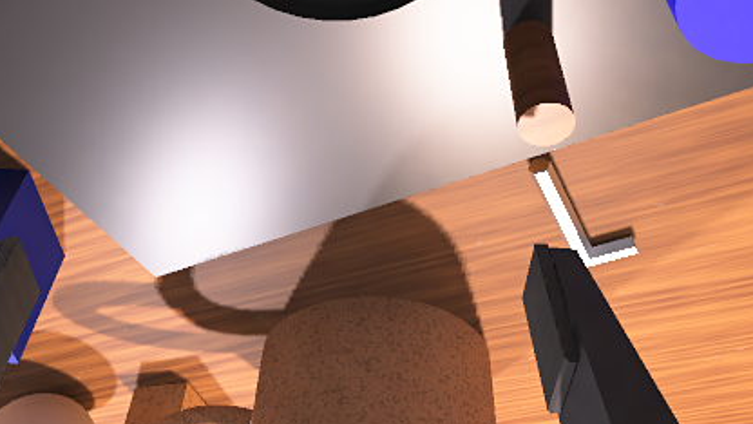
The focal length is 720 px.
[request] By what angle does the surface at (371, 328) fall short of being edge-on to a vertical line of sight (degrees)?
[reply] 0
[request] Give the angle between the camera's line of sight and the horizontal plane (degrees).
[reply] 42
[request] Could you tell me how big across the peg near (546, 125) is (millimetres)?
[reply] 9
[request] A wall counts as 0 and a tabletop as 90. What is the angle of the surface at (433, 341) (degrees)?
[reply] 0
